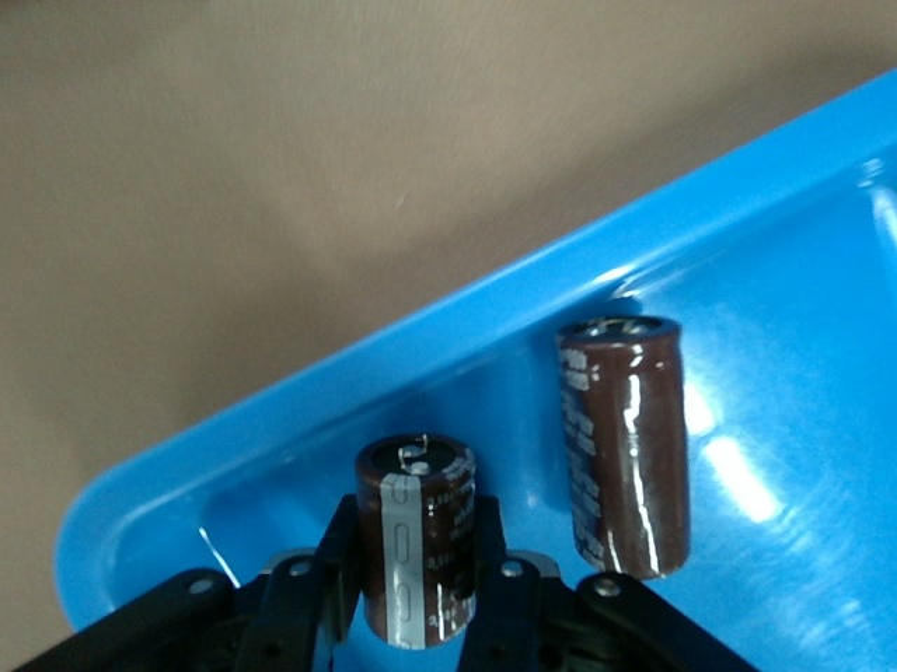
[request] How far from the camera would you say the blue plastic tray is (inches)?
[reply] 5.6
